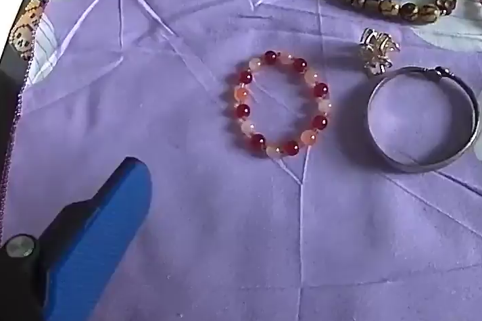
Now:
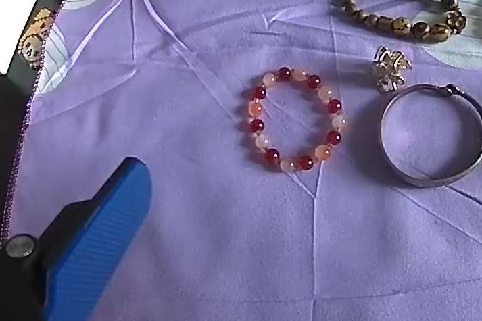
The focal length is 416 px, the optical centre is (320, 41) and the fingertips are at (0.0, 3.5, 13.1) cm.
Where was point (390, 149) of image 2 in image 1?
[377, 134]
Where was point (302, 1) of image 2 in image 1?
out of view
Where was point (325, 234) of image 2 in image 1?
[312, 220]
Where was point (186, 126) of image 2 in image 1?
[172, 112]
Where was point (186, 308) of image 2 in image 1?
[175, 296]
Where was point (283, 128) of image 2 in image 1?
[269, 113]
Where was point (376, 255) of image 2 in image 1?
[363, 241]
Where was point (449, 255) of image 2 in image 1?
[439, 242]
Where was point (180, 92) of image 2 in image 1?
[166, 78]
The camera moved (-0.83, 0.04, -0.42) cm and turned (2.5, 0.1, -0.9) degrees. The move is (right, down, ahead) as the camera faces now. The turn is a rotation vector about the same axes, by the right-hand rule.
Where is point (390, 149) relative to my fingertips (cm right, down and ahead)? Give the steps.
Same point in image 1: (377, 134)
Lens distortion: small
Without the rotation = (377, 134) rotated by (-2.5, -0.1, 0.9) degrees = (375, 154)
Shift in x = 375 - 390 = -15 px
Pixels from centre = 375 - 320 = 55 px
Depth = (focal length × move right - pixels from centre × move ahead) / shift = (416 × (-0.83) - 55 × (-0.42)) / (-15) = (-345.28 - (-23.1)) / (-15) = -322.18 / (-15) = 21.5 cm
Right of the camera ≈ 3.7 cm
Down from the camera ≈ 5.8 cm
Offset = (right, down, depth) - fingertips = (3.7, 5.8, 21.5) - (0.0, 3.5, 13.1) = (3.7, 2.3, 8.4) cm
Between the fingers? no
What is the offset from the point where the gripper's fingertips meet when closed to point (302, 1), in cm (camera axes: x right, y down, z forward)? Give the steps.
Same point in image 1: out of view, so can't triangulate
Depth ≈ 27.3 cm
Right of the camera = (x - centre x) × depth / focal length = (302 - 320) × 27.3 / 416 = -1.2 cm
Down from the camera = (y - centre y) × depth / focal length = (1 - 41) × 27.3 / 416 = -2.6 cm
Offset = (right, down, depth) - fingertips = (-1.2, -2.6, 27.3) - (0.0, 3.5, 13.1) = (-1.2, -6.1, 14.2) cm
Between the fingers? no
